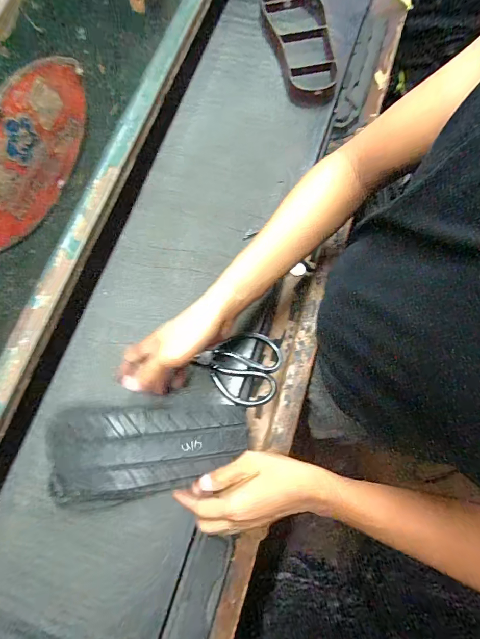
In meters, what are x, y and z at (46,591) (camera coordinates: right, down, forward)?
(-0.245, 0.342, 0.455)

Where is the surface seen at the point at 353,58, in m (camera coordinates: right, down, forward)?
(0.212, -0.491, 0.640)

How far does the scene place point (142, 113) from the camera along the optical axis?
1.711 ft

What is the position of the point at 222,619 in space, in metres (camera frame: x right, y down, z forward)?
(-0.024, 0.406, 0.498)

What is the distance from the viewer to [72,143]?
416mm

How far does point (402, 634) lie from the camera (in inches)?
43.41

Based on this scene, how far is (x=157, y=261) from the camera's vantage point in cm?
55.8

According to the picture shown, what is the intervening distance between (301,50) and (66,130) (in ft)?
1.55

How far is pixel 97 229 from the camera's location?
0.47 m

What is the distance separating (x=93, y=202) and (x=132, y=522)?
43.8 centimetres

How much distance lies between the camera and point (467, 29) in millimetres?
1323

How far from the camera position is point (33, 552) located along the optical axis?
46.6cm

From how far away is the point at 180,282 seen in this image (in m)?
0.55

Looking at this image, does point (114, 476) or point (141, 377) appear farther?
point (114, 476)

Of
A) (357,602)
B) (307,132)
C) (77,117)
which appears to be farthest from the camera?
(357,602)

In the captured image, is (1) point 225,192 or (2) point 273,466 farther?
(1) point 225,192

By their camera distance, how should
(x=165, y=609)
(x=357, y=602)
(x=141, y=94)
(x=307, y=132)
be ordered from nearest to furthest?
(x=165, y=609)
(x=141, y=94)
(x=307, y=132)
(x=357, y=602)

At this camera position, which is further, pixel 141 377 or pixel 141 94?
pixel 141 94

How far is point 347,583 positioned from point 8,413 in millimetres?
1223

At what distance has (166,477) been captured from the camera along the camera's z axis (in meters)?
0.45

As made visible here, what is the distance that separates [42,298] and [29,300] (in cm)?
1.4

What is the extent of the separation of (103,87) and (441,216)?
1.429ft

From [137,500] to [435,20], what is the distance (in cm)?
179.8
